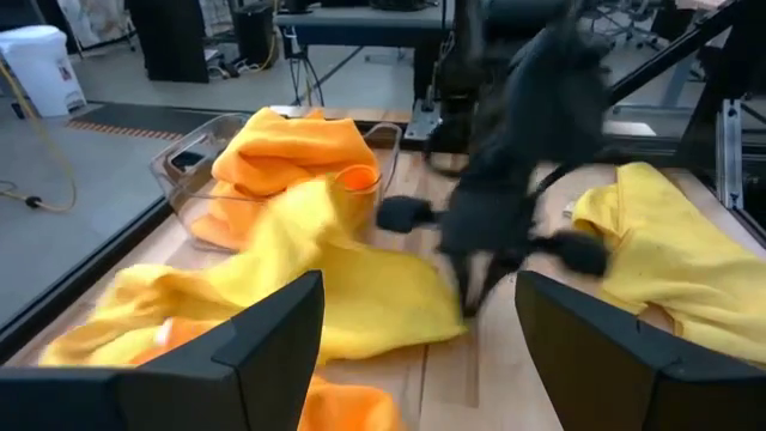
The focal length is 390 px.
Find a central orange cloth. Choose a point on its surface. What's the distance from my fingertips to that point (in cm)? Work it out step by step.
Where the fingertips would meet: at (422, 286), depth ≈ 11.0 cm
Central orange cloth: at (283, 151), depth ≈ 39.9 cm
Ahead = object depth - fingertip depth = 39.9 - 11.0 = 28.9 cm
Right of the fingertips ≈ -11.6 cm
Down from the fingertips ≈ -8.9 cm
Total distance = √(ahead² + right² + down²) = √(28.9² + (-11.6)² + (-8.9)²) = 32.4 cm
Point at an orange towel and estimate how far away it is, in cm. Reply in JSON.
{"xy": [344, 407], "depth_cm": 26.0}
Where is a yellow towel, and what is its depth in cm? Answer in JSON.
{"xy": [685, 269], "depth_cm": 36.1}
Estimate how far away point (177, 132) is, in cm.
284.5
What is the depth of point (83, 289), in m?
0.40
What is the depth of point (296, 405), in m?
0.08
